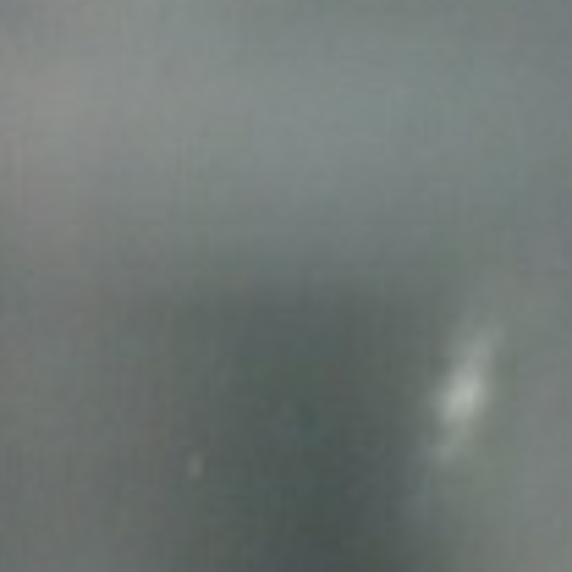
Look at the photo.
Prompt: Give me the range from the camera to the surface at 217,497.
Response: Looks like 0.128 meters.

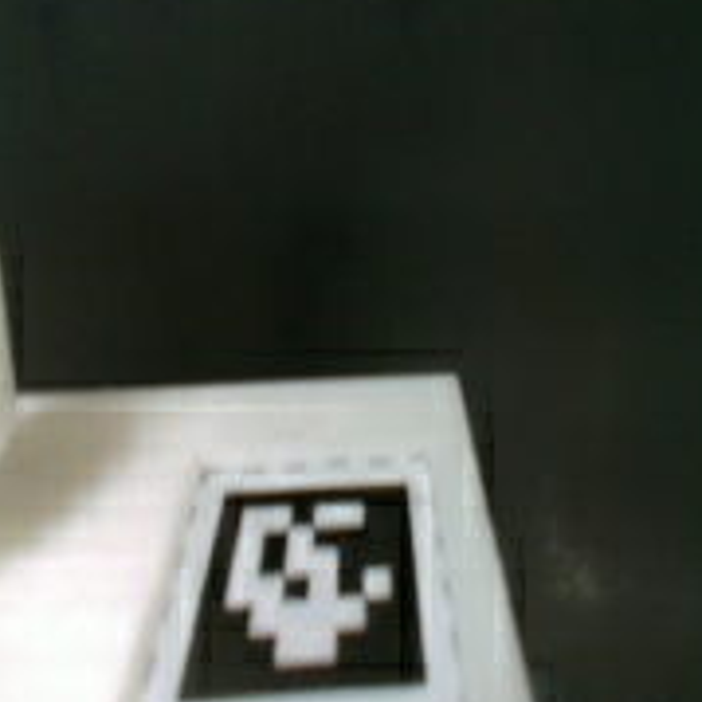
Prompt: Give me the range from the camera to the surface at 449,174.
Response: Looks like 0.125 meters.

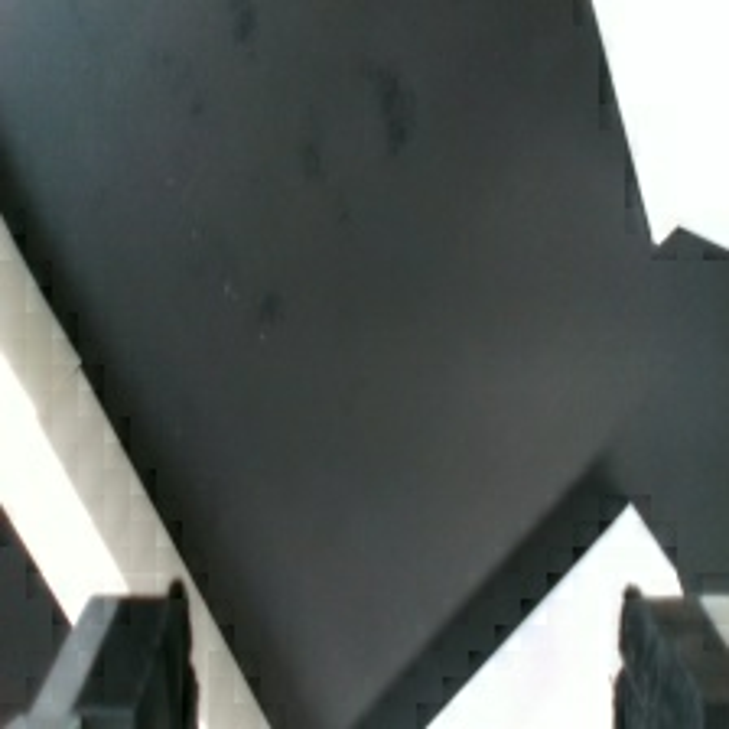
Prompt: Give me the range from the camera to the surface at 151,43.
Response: Looks like 0.173 meters.

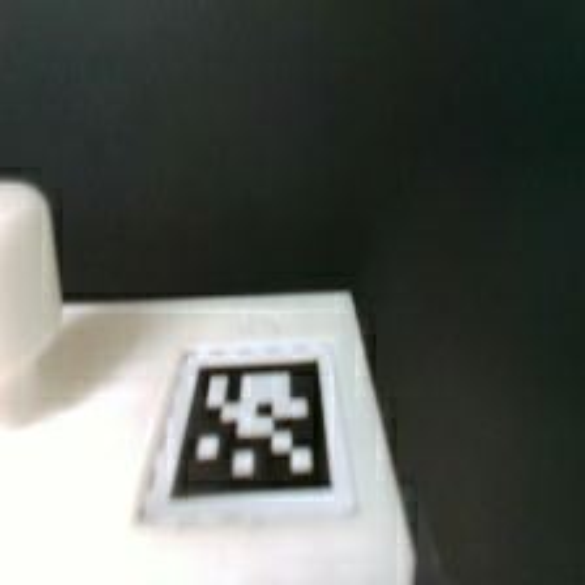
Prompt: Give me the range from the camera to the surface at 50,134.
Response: Looks like 0.101 meters.

